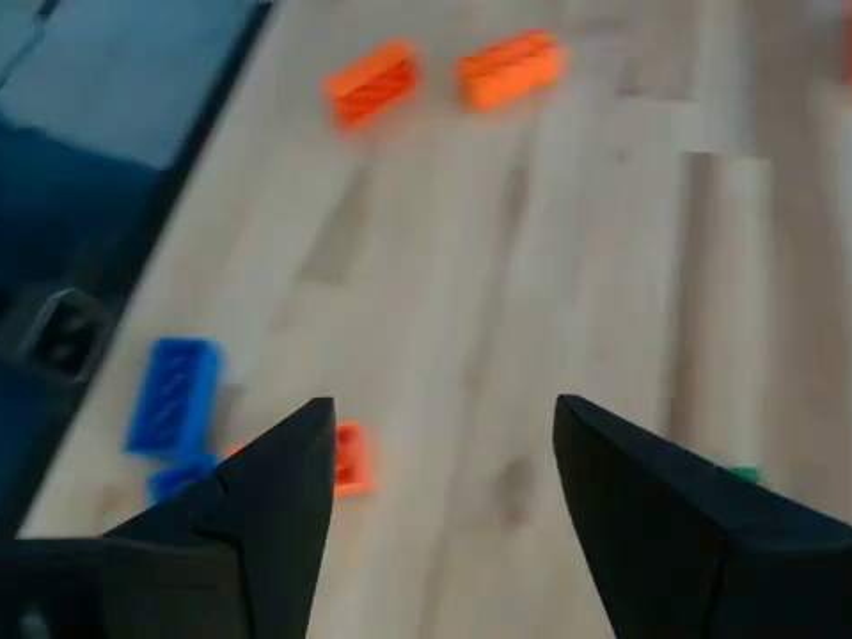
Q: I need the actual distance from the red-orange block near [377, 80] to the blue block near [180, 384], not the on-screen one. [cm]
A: That's roughly 22.7 centimetres.
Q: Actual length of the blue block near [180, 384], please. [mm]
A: It measures roughly 65 millimetres.
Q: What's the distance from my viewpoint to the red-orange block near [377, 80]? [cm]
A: About 37.4 centimetres from the camera.
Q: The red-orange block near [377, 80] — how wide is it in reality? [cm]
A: Around 3.5 centimetres, I'd say.
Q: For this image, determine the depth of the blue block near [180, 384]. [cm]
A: Somewhere near 30.7 centimetres.
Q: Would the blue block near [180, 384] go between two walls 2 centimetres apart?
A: no
